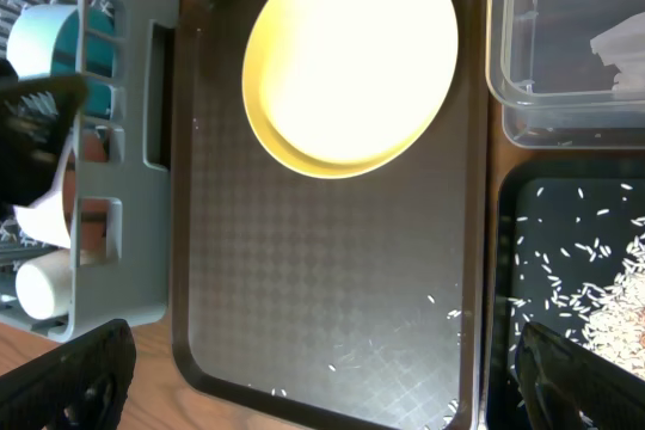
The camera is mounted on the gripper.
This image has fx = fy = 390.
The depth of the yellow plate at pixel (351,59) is 32.2 cm.
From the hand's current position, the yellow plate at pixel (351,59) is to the right.
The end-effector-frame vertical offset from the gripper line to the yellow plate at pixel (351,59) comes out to 5.4 cm up.
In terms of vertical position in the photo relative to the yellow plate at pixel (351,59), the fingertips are further down.
